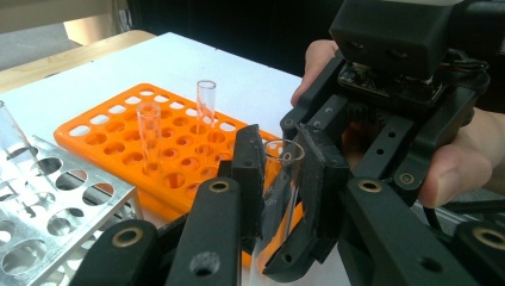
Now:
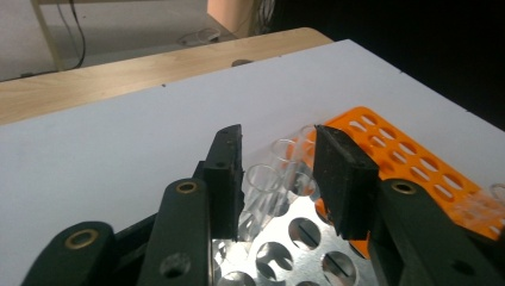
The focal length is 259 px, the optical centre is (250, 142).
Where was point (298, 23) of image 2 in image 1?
[159, 29]
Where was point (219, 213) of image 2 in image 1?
on the gripper
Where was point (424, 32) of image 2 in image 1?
[262, 14]
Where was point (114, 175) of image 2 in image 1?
out of view
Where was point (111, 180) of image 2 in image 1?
out of view
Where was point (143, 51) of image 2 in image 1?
out of view
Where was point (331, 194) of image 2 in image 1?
on the gripper
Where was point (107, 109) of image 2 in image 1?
out of view
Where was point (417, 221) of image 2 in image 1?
on the gripper
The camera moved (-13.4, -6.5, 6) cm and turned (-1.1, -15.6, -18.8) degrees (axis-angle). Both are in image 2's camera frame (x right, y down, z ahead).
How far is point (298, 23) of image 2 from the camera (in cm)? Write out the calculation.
Same point in image 1: (159, 29)
Lens distortion: small
Without the rotation = (159, 29) rotated by (1.1, 15.6, 18.8) degrees = (271, 16)
Disparity in x = 271 - 298 = -27 px
Pixels from centre = 271 - 250 = 21 px
Depth = (focal length · move right - pixels from centre · move ahead) / disparity = (259 · (-13.4) - 21 · 6) / (-27) = (-3470.6 - 126) / (-27) = -3596.6 / (-27) = 133.2 cm
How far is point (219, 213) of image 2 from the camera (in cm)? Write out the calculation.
Same point in image 1: it moves with the camera, so can't triangulate
Depth ≈ 7.8 cm
